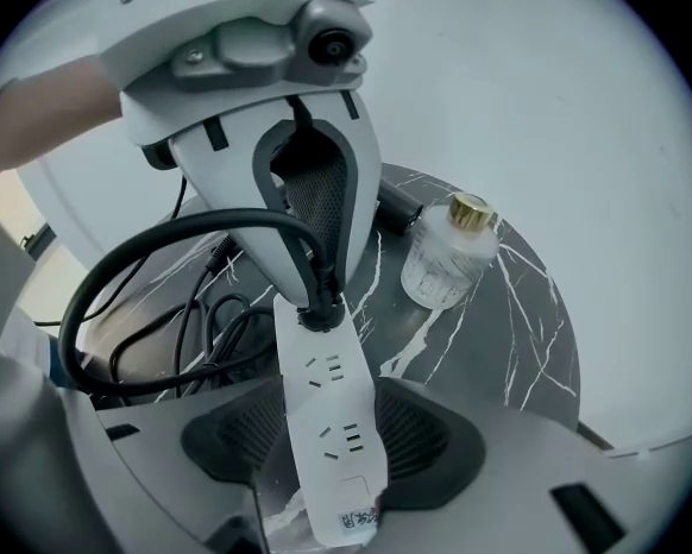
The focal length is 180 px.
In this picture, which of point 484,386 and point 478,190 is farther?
point 478,190

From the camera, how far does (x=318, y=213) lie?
0.324ft

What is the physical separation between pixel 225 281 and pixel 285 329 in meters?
0.12

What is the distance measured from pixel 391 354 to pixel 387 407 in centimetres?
6.1

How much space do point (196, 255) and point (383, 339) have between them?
10.37 inches

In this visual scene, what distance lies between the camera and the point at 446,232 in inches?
4.66

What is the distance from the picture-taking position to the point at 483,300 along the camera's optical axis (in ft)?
0.56

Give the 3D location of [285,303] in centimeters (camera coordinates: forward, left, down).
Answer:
(12.6, 4.4, 2.0)

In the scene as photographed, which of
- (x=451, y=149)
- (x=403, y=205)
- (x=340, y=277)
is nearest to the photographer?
(x=340, y=277)

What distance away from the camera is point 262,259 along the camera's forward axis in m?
0.07

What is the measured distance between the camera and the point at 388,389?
0.255 ft

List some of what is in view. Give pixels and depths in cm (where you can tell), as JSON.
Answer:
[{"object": "clear gold-capped bottle", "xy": [447, 256]}, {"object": "black plug", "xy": [320, 310], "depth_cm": 10.5}, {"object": "white oblong plastic power strip", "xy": [327, 397], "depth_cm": 9.2}]

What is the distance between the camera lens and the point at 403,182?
1.163ft

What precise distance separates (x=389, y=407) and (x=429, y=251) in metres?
0.11

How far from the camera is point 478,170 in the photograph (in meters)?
0.34

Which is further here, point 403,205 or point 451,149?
point 451,149

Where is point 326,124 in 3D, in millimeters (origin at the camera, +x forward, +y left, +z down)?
(68, 8, -69)

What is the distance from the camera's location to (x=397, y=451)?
0.06 metres
